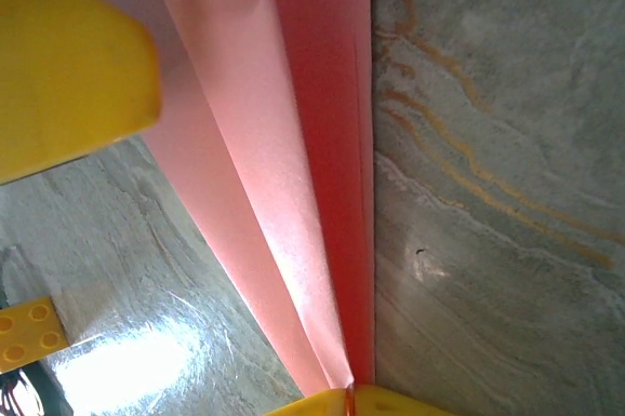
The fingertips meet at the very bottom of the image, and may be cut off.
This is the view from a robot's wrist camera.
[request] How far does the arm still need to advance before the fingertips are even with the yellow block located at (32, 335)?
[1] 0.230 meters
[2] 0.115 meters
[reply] [2]
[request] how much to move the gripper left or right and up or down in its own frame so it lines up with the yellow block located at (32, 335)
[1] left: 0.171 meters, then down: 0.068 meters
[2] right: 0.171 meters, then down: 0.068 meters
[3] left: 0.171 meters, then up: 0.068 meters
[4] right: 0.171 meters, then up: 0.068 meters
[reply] [1]
